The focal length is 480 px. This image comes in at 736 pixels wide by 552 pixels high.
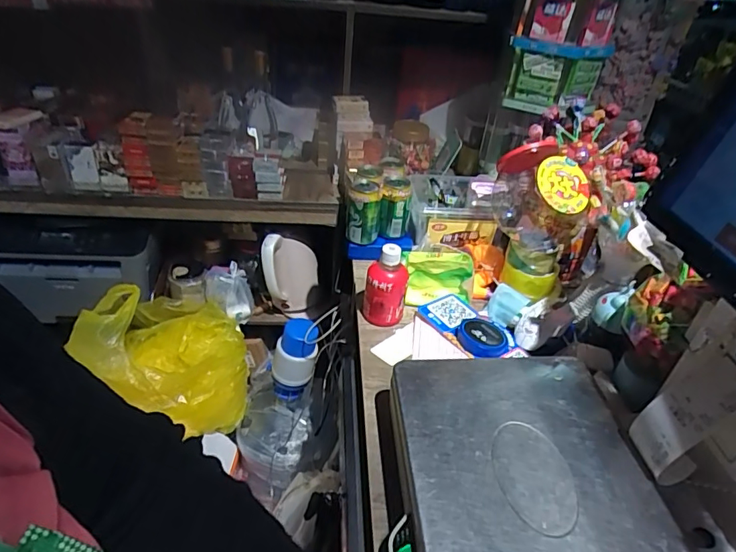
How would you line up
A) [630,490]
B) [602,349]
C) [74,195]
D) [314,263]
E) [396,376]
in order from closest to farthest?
1. [630,490]
2. [396,376]
3. [602,349]
4. [74,195]
5. [314,263]

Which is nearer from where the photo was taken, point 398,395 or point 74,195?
point 398,395

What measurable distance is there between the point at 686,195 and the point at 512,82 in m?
0.607

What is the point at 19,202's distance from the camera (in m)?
1.100

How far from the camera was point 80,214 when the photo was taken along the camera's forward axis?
3.761ft

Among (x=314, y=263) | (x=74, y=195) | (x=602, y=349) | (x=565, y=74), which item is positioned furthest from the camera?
(x=314, y=263)

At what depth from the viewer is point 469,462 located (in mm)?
520

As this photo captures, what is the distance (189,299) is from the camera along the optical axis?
1349 mm

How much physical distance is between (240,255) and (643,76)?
45.29 inches

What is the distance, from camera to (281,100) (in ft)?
4.867

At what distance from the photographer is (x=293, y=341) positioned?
3.534ft

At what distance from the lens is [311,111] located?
1.453 m

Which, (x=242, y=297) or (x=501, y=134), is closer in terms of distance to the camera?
(x=501, y=134)

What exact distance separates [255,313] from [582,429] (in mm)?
1004

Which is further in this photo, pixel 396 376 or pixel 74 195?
pixel 74 195

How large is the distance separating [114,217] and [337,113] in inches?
23.88

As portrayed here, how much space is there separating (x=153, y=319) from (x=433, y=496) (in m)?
1.017

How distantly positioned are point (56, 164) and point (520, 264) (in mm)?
1013

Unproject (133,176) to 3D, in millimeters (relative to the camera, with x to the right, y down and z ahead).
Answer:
(-538, -228, 1110)

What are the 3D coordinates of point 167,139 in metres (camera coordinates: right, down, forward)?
(-0.449, -0.305, 1.081)

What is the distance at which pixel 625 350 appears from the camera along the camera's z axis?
28.31 inches

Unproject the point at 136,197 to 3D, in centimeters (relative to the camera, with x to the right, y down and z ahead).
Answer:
(-54.8, -18.6, 114.3)

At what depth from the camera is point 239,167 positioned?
1.144 meters
